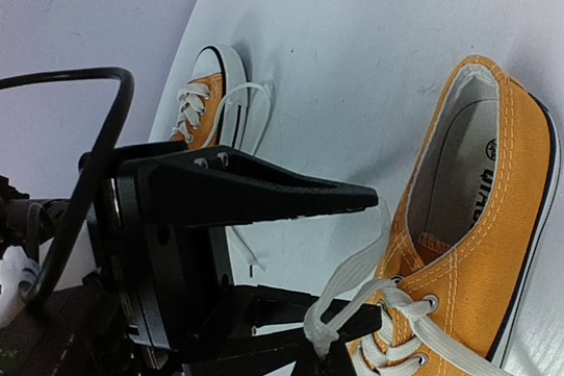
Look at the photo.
### Tell me the horizontal and vertical moves to align the end effector with the shoe at pixel (x=484, y=218).
6.2 centimeters to the right / 0.9 centimeters up.

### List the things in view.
Two orange sneakers with white laces, a black robotic gripper, a black cable and a white surface are in view.

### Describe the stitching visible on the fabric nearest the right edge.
Light-coloured double rows of stitching

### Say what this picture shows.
A black gripper is at the white lace of an orange canvas sneaker on a white surface, with a second matching sneaker lying farther back.

### remaining fingertip advance to the shoe at pixel (x=484, y=218)?
5.0 centimeters.

